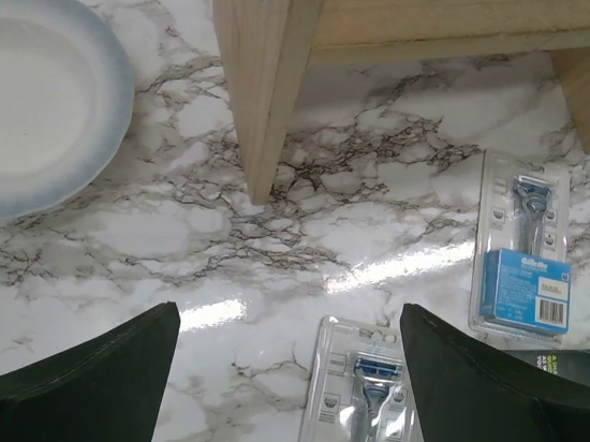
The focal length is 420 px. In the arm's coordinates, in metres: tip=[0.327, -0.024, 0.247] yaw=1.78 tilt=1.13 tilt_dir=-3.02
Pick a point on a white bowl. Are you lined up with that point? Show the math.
White bowl: pixel (24, 100)
Where the gripper would land if lowered straight down: (252, 346)
Offset right in the picture ≈ -0.204 m
Offset up in the picture ≈ 0.207 m
Picture right, in the arm's axes = (cos(yaw), sin(yaw)) = (cos(1.78), sin(1.78)) = (-0.208, 0.978)
Picture up, in the arm's axes = (-sin(yaw), cos(yaw)) = (-0.978, -0.208)
Move = offset right * picture right + offset up * picture up = -0.204 * (-0.208, 0.978) + 0.207 * (-0.978, -0.208) = (-0.160, -0.243) m
Target = tip + move = (0.327, -0.024) + (-0.160, -0.243) = (0.167, -0.267) m
Length of the move = sqrt((-0.160)^2 + (-0.243)^2) = 0.291 m
Lined up (within 0.02 m)? 0.291 >= 0.02, so no
